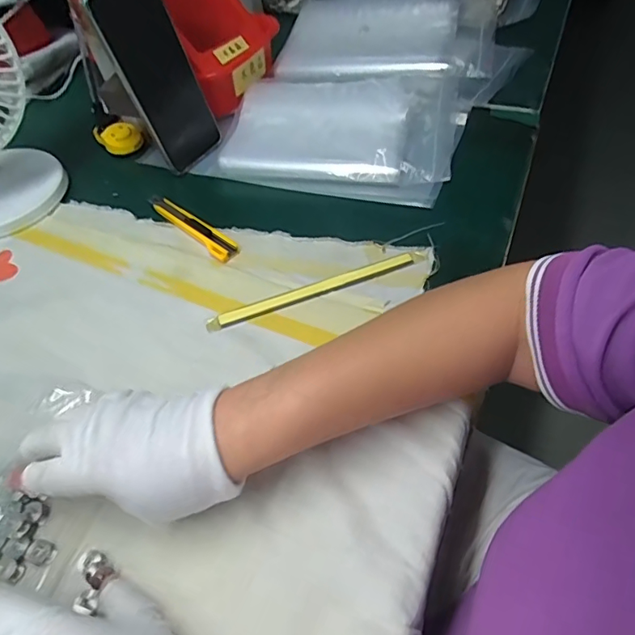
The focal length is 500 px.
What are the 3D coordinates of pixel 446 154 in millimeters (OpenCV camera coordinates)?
(135, -168, 525)

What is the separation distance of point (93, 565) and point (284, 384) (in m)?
0.165

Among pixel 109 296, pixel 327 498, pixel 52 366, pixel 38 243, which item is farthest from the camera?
pixel 38 243

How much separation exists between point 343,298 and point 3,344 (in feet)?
0.917

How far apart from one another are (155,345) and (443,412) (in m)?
0.235

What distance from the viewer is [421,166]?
0.505 m

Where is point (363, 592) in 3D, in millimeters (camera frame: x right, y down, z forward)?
(27, 162, 281)

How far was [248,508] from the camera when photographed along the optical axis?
1.055 feet

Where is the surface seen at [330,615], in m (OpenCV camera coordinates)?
(0.007, 0.172, 0.276)

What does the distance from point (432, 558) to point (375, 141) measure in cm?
40.5

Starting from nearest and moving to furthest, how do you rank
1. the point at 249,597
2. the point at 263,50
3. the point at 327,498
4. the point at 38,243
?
the point at 249,597, the point at 327,498, the point at 38,243, the point at 263,50

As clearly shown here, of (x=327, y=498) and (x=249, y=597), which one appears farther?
(x=327, y=498)

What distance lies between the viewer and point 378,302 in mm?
424

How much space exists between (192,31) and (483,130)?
395 millimetres

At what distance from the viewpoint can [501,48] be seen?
650 millimetres

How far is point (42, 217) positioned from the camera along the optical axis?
0.550m

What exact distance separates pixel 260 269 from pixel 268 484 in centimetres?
20.8

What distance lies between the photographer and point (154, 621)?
27.0 centimetres

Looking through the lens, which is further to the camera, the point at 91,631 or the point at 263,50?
the point at 263,50

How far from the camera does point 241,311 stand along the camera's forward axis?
0.435 meters

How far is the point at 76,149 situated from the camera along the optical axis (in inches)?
24.67

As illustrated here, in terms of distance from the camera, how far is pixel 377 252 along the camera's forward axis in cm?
46.2

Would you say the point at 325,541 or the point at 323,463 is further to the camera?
the point at 323,463
